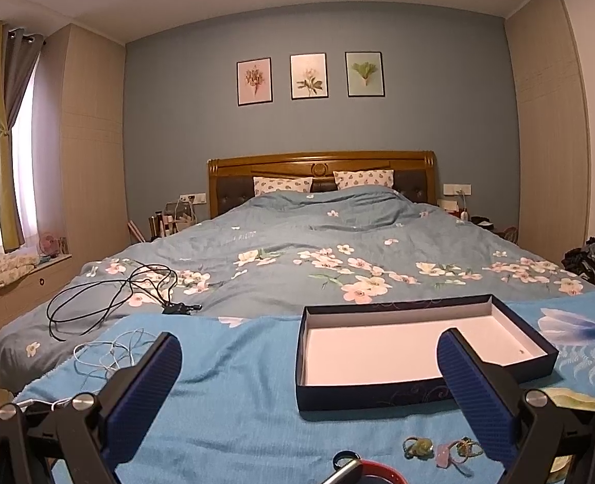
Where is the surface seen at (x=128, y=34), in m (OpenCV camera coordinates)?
(-1.623, -1.960, 2.218)

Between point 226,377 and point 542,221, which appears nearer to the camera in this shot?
point 226,377

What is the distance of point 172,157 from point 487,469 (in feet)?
9.545

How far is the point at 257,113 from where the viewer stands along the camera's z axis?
2.436 metres

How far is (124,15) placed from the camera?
184.6 centimetres

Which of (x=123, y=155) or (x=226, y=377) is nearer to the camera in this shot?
(x=226, y=377)

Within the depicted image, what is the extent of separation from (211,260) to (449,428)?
1.023 m

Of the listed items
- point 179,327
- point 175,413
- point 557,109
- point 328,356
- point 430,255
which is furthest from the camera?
point 557,109

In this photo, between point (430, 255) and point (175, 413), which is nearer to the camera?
point (175, 413)

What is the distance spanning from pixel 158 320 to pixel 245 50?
255.5 cm

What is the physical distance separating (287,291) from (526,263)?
0.818 m

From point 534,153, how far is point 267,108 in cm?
223.8

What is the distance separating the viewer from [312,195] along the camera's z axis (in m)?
2.183

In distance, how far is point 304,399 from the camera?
0.899 feet

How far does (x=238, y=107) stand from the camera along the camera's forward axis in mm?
2446

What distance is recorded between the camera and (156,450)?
0.701ft

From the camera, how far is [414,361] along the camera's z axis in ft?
1.121

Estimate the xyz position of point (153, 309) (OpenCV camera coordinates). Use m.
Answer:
(-0.378, 0.174, 0.756)

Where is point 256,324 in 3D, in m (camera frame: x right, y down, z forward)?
(-0.061, 0.121, 0.454)

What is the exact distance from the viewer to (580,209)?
146.3cm

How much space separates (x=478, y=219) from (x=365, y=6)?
6.754ft

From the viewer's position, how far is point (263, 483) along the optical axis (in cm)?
18.9

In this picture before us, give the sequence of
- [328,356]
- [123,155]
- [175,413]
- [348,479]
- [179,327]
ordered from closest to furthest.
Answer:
[348,479]
[175,413]
[328,356]
[179,327]
[123,155]
